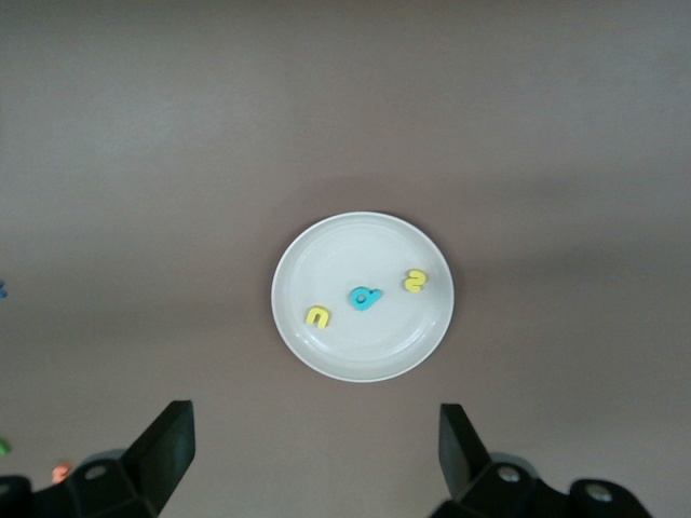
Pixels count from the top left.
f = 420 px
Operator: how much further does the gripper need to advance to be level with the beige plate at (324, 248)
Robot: The beige plate at (324, 248): 307 millimetres.
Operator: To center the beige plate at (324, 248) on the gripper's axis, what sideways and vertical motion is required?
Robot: Shift 13 millimetres to the left and 38 millimetres up.
